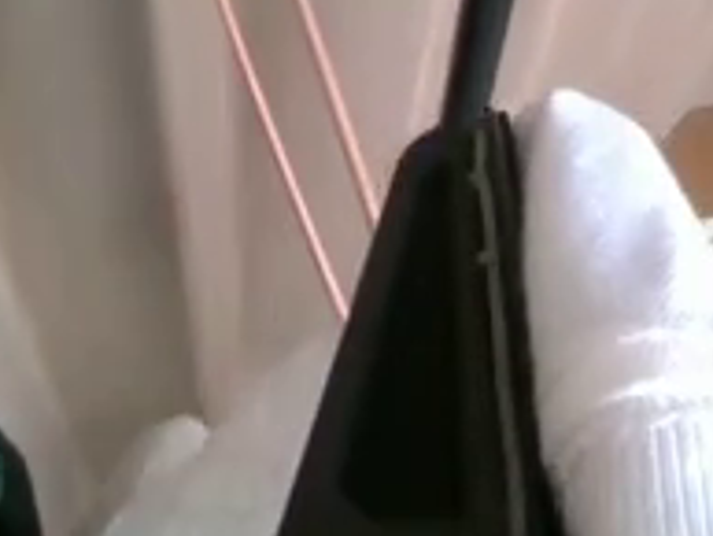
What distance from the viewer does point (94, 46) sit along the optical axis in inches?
26.21

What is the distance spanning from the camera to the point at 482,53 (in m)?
0.462

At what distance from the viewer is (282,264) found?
1.133 meters

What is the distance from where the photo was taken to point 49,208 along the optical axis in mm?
811

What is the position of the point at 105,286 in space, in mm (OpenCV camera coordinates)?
(-183, 11, 904)

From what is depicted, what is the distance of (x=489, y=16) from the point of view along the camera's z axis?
444 millimetres

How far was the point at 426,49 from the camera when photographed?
2.984 ft

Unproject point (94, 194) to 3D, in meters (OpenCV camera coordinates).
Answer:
(-0.168, -0.050, 0.792)

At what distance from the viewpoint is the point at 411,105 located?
963mm

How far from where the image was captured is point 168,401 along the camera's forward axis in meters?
1.077

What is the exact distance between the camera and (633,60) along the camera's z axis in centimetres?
135.6
